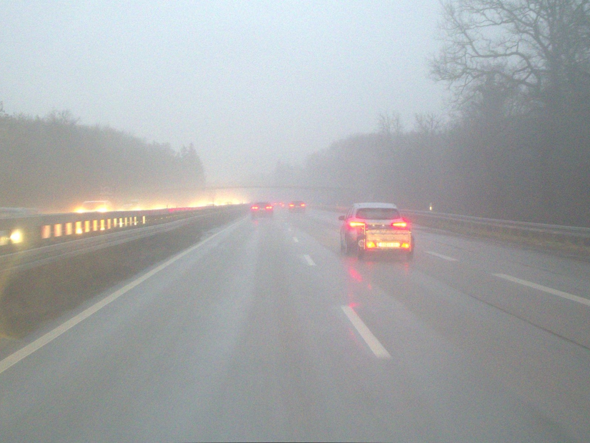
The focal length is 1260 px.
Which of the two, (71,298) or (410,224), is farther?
(410,224)

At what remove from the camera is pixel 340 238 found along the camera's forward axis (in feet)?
105

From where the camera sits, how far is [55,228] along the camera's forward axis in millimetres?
22892

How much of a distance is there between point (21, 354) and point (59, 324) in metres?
3.62

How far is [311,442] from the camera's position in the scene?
8020 millimetres

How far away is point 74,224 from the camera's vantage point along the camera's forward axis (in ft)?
82.9

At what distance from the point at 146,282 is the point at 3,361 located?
1173 centimetres

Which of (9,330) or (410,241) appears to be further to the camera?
(410,241)

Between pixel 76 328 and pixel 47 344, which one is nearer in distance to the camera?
pixel 47 344

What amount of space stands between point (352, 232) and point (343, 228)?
0.81 ft

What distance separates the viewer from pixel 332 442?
26.3 ft

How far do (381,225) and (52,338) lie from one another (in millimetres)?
21820

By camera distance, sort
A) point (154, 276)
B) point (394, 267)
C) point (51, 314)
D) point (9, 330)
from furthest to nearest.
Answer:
point (394, 267), point (154, 276), point (51, 314), point (9, 330)

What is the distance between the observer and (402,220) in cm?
3499

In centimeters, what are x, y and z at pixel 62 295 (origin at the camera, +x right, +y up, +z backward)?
(-348, -110, -1891)

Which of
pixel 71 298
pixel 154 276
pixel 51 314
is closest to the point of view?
pixel 51 314

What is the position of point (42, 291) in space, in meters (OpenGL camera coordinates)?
(-3.50, -0.96, -17.49)

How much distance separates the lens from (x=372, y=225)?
115 feet

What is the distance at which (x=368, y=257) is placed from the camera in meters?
31.9

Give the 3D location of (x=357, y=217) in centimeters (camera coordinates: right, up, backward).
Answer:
(157, 11, -3199)

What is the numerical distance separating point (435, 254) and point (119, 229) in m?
8.06

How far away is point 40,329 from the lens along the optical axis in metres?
14.6

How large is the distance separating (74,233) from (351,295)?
9013 millimetres
